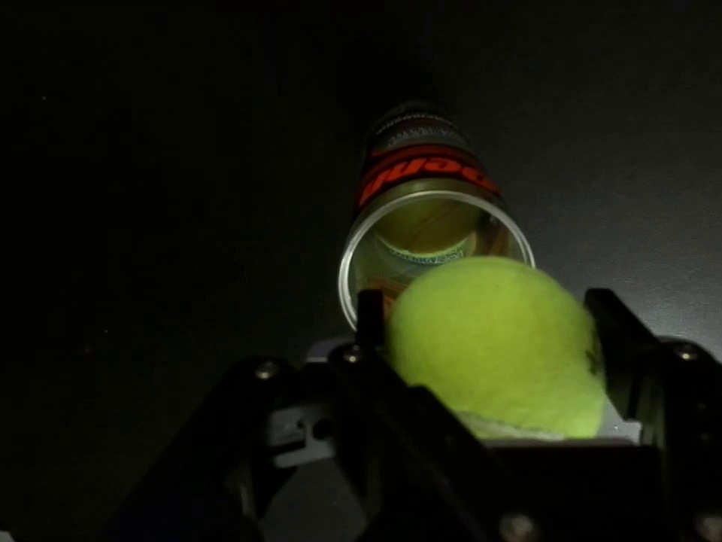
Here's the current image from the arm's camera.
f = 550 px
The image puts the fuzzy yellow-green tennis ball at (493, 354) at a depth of 0.138 m.
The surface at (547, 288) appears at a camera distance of 0.152 m.
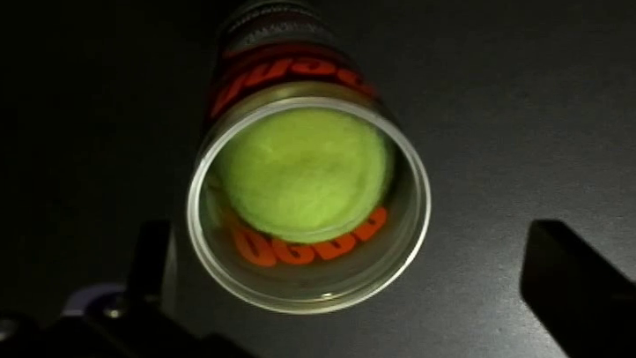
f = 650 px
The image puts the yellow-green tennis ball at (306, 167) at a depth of 0.221 m.
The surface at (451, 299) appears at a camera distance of 0.490 m.
